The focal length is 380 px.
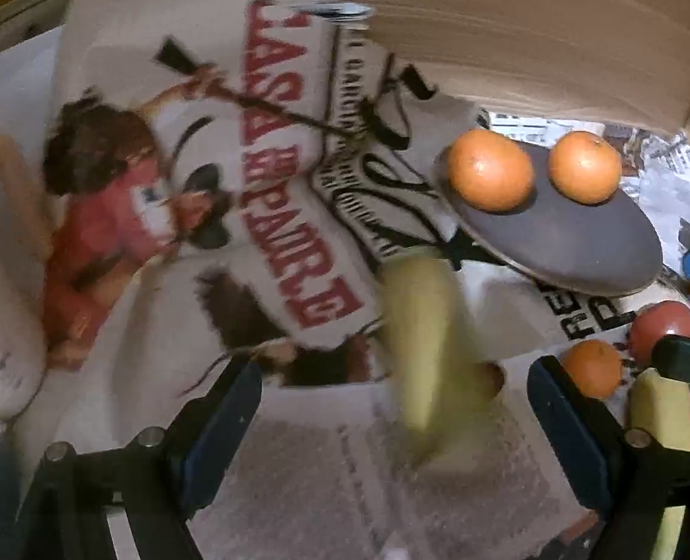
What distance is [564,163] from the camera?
0.251 meters

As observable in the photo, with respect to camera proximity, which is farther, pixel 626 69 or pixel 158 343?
pixel 626 69

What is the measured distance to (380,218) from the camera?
9.48 inches

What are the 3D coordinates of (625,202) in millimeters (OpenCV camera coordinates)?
(247, -67, 259)

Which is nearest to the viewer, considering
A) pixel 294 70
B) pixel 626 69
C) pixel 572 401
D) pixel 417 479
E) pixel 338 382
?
pixel 572 401

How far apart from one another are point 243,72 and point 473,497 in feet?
0.804

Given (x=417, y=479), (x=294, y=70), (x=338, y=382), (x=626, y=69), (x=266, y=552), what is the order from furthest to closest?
(x=626, y=69) > (x=294, y=70) > (x=338, y=382) > (x=417, y=479) > (x=266, y=552)

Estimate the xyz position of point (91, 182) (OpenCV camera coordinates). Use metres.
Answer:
(-0.154, -0.054, 0.181)

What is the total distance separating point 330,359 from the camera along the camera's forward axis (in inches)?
6.89

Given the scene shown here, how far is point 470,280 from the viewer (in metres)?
0.214

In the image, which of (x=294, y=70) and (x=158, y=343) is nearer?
(x=158, y=343)

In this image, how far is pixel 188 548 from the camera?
4.9 centimetres

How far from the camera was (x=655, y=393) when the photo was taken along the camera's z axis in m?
0.129

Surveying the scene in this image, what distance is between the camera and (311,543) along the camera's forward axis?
0.368 feet

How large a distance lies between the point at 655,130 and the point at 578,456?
542 millimetres

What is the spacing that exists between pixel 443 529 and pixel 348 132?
236 mm

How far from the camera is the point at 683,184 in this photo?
1.135ft

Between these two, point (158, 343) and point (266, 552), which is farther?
point (158, 343)

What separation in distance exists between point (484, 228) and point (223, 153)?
176 millimetres

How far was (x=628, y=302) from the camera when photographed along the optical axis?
20.4 centimetres

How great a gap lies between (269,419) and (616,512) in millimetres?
131

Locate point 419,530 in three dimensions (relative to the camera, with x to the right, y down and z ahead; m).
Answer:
(0.025, 0.095, 0.116)
